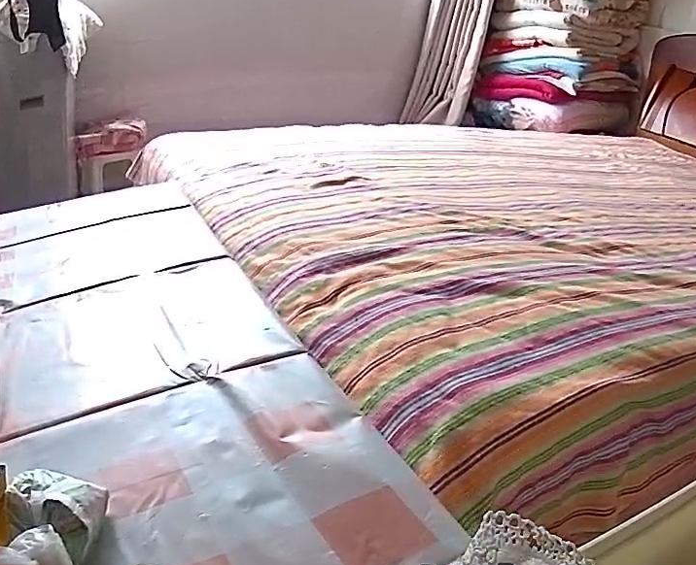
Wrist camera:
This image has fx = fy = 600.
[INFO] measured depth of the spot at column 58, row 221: 89 cm.
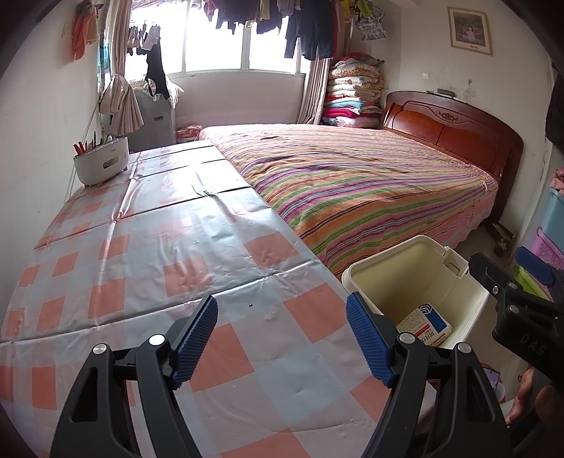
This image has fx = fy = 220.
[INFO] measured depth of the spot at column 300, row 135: 104 cm.
